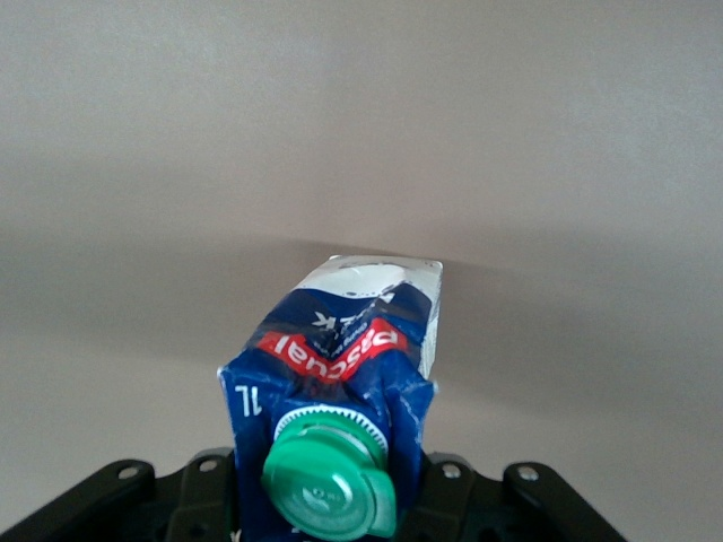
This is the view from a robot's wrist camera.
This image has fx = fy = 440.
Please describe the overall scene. A gripper at the bottom of the view holds a blue and white drink carton with a green cap and a red brand banner. The carton appears upside down in the image, and its surface is somewhat crumpled. The background is a plain, greyish-beige surface with soft shadows.
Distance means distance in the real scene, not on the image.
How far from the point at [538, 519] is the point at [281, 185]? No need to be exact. 263 millimetres
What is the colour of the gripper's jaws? The gripper's jaws are black.
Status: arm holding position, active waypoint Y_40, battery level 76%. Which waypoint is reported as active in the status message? Y_40
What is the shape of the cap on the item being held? Round
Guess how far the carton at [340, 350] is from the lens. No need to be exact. 139 millimetres
